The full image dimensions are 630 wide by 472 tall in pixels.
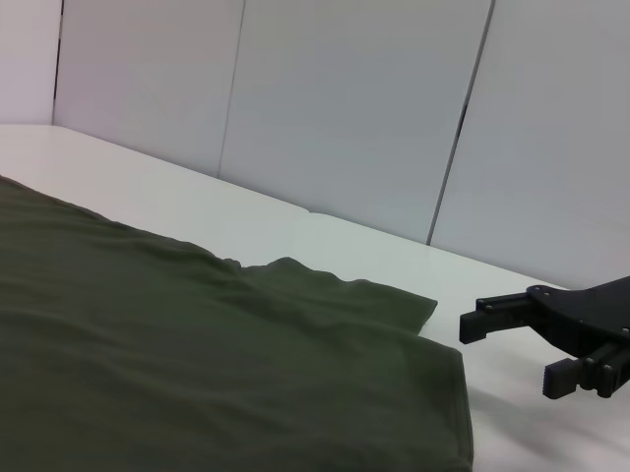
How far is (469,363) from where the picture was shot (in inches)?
19.67

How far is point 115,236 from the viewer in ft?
2.020

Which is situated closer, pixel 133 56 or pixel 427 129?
pixel 427 129

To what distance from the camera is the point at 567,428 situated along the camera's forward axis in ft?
1.406

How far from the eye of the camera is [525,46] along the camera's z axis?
763 millimetres

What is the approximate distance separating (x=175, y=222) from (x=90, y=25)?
1.806 feet

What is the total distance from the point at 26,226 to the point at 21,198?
0.094m

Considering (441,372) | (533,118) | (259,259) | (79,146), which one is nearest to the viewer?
(441,372)

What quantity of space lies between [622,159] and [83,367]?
25.87 inches

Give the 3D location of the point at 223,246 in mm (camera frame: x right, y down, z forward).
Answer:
(-94, 7, 666)

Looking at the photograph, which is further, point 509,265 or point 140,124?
point 140,124

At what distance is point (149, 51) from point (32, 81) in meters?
0.234

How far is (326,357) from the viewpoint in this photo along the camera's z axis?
0.447m

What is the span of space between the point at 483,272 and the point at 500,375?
0.981ft

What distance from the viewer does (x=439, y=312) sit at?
1.979 ft

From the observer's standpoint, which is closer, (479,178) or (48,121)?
(479,178)

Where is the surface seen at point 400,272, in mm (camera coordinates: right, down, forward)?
(107, 39, 701)

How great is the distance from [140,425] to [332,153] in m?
0.633

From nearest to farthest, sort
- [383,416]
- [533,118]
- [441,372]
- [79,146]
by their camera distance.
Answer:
[383,416] → [441,372] → [533,118] → [79,146]

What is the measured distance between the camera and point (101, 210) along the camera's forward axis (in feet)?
2.293

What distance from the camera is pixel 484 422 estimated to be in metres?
0.413

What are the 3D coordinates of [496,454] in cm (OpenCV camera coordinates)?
(11.7, 13.4, 37.7)

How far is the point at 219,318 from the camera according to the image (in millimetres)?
477
